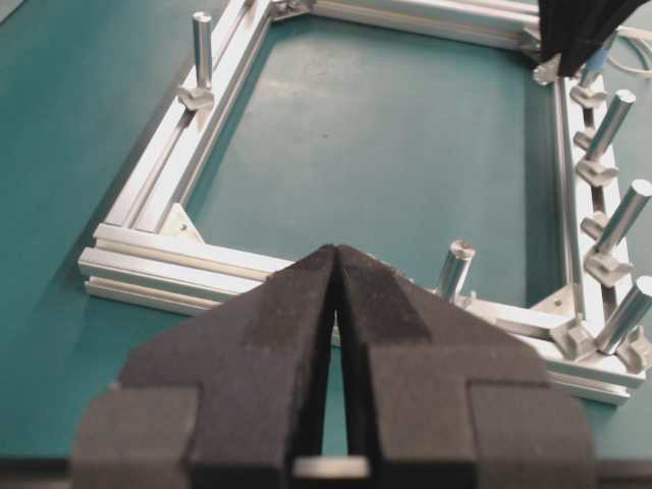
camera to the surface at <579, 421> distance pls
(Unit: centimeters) around 6.8 cm
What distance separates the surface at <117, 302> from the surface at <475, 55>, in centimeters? around 37.7 cm
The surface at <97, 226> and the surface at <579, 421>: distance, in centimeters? around 37.2 cm
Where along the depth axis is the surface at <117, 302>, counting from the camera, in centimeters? around 36.5 cm
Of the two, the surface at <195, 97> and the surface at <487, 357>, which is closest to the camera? the surface at <487, 357>
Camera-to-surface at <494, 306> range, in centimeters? around 35.4 cm
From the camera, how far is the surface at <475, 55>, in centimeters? around 56.5 cm
